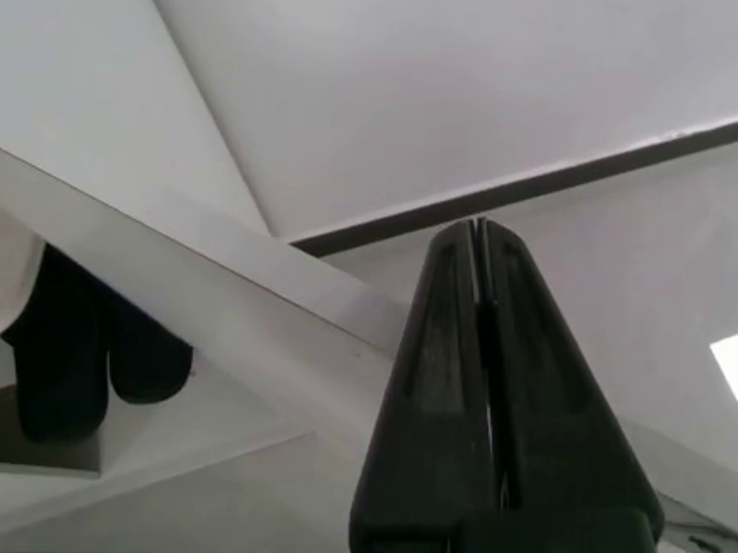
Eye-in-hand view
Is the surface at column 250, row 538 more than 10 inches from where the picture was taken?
yes
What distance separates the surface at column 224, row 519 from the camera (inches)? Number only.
31
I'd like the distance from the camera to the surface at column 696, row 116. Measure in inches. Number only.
29
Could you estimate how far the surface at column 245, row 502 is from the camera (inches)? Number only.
31
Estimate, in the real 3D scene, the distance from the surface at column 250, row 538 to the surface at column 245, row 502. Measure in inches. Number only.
2
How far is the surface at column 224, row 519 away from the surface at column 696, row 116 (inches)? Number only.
34
